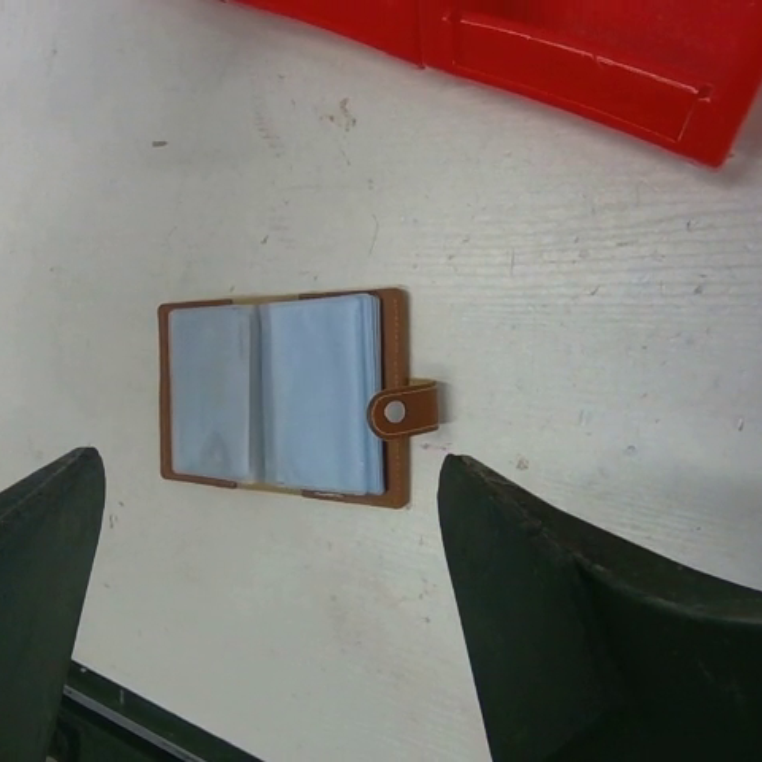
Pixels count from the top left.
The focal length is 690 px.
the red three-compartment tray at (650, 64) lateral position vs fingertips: 12 centimeters to the right
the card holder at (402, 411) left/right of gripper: right
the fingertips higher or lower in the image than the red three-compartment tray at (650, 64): lower
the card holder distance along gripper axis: 10 centimeters
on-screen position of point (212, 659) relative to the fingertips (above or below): below
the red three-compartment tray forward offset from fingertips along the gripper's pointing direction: 14 centimeters
